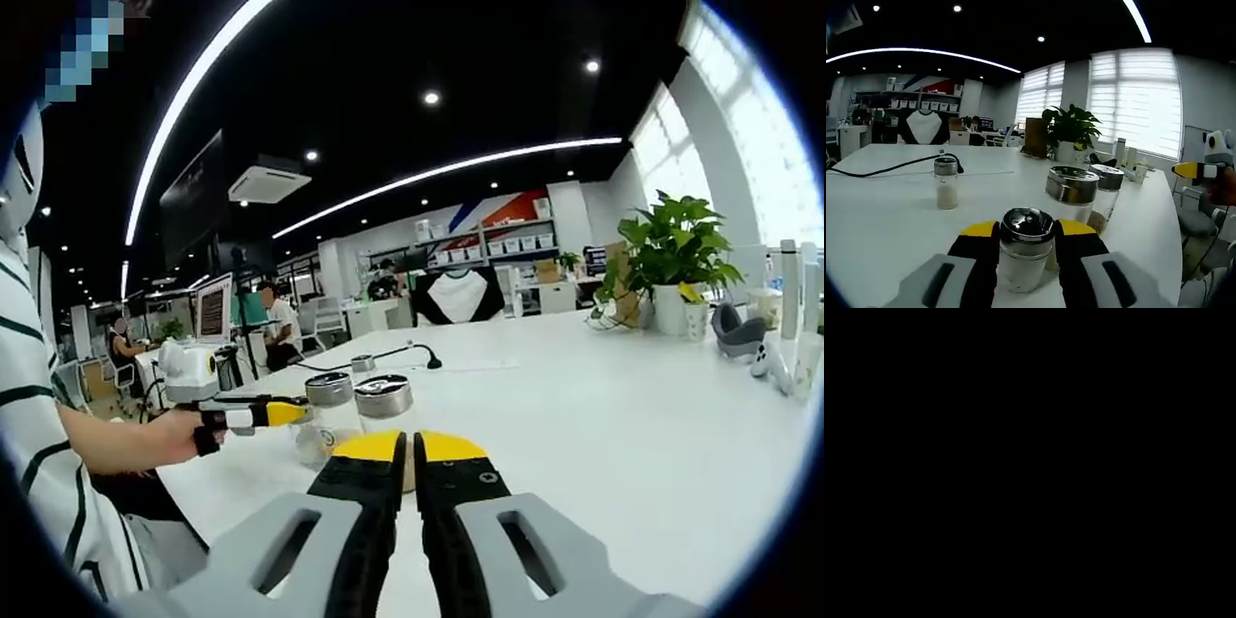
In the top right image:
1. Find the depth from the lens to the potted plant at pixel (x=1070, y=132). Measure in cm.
86.5 cm
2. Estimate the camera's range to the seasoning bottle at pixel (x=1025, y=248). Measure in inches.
3.6 in
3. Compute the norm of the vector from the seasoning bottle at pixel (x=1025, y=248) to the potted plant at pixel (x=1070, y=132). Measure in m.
0.833 m
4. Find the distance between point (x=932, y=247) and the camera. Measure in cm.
13.3 cm
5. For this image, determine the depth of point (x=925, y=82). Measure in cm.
357.4 cm
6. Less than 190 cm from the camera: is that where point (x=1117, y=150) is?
yep
